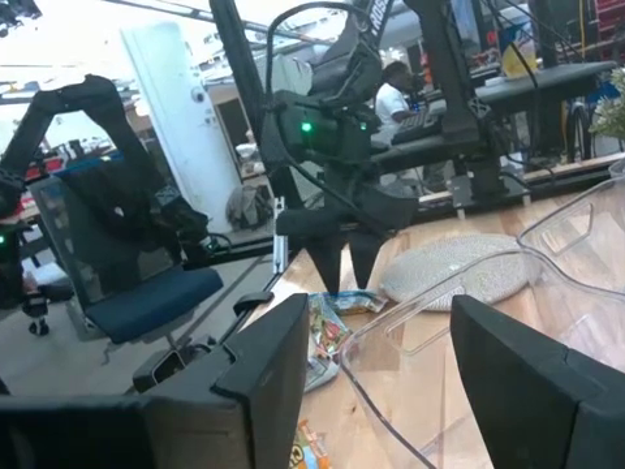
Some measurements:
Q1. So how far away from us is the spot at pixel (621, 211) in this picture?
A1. It's 15.6 inches away.

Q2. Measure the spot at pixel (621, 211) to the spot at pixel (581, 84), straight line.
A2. ~31.8 inches

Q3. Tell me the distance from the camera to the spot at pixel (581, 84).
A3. Its depth is about 40.1 inches.

